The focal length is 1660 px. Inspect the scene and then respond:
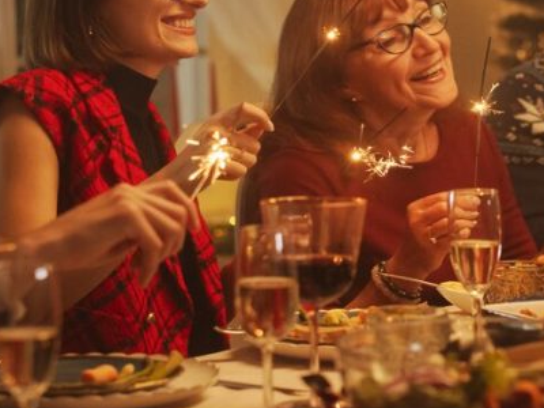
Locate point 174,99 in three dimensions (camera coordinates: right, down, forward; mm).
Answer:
(-333, -358, 5747)

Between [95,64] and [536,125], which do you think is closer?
[95,64]

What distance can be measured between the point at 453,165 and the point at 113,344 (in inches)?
38.0

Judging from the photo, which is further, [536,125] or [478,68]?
[478,68]

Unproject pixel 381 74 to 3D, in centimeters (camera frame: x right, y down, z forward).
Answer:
(21, -25, 318)

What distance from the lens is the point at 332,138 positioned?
317 centimetres

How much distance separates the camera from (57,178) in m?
2.74

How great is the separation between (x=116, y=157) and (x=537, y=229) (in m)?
1.61

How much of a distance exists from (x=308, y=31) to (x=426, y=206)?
65cm

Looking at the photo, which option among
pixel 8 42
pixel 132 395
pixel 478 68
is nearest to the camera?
pixel 132 395

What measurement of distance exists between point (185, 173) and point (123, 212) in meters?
0.53

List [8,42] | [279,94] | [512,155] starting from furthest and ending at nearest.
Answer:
[8,42] > [512,155] > [279,94]

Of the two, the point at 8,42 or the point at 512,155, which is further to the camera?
the point at 8,42

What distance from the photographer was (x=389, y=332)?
5.29ft

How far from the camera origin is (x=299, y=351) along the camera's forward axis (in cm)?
223

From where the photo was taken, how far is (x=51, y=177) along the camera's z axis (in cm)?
270

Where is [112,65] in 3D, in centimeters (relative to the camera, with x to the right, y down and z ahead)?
(-28, -25, 298)

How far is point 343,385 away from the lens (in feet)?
5.11

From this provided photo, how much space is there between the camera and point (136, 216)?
1.97 meters

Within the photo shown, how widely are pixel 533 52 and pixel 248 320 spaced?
4699mm

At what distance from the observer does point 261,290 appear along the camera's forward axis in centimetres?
174

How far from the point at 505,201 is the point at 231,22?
2424 mm

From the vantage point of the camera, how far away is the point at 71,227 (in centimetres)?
200
